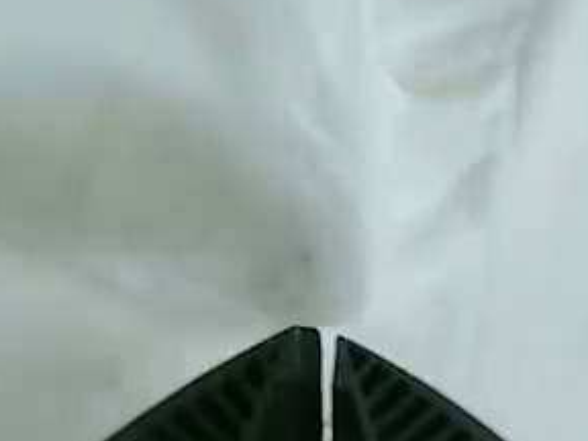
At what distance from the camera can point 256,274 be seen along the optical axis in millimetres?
161

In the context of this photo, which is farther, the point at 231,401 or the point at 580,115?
the point at 580,115

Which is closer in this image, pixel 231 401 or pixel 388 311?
pixel 231 401

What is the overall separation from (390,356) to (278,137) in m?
0.047

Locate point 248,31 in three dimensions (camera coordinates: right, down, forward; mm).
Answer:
(-7, -31, 153)

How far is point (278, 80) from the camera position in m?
0.153

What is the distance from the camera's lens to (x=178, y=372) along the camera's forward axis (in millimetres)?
165

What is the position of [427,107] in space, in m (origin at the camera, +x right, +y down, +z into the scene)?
(0.023, -0.020, 0.160)

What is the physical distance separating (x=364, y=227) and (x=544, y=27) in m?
0.047

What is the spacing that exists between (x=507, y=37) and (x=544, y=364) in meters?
0.062

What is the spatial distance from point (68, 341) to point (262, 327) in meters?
0.033

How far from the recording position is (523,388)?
0.174 meters

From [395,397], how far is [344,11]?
0.070 meters

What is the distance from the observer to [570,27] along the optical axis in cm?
15.9

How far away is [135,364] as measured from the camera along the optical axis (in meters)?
0.164

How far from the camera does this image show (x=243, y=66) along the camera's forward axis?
0.153m

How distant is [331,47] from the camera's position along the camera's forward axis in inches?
6.10

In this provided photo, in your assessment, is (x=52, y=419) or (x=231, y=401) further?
(x=52, y=419)

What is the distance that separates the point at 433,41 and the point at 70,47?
0.060 m

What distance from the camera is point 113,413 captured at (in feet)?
0.542

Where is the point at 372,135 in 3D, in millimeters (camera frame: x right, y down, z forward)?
(14, -15, 159)
